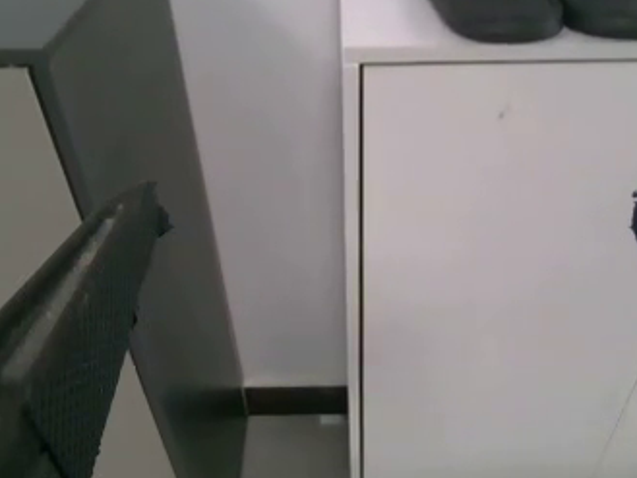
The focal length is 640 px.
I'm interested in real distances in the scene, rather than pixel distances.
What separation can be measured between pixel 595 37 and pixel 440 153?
0.092 meters

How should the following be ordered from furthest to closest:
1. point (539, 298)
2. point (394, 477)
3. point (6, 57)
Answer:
point (394, 477), point (539, 298), point (6, 57)

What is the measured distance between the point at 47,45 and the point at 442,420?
1.261 feet

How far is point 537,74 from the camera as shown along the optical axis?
0.296 meters

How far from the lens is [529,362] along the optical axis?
1.479 ft

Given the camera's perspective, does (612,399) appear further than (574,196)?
Yes

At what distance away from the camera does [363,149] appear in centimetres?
32.5

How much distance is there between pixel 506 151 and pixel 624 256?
0.400ft

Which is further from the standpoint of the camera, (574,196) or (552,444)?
(552,444)

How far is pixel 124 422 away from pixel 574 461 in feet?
1.250

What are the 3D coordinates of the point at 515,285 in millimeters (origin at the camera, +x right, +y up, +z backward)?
(125, -29, -396)

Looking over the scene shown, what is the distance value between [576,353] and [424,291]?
13.5 cm

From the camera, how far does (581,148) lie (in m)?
0.326

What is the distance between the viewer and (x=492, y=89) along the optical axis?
30.1cm

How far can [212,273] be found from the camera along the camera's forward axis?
2.171ft

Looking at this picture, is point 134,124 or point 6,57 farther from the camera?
point 134,124

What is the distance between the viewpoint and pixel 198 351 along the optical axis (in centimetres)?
60.6

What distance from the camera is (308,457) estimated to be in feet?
2.631

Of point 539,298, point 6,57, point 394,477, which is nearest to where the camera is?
point 6,57

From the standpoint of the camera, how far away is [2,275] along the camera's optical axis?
0.385 metres

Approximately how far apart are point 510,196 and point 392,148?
76 mm

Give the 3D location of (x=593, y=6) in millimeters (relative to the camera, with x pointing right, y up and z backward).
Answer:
(132, 112, -294)

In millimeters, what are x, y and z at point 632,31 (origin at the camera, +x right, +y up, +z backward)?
(147, 97, -286)
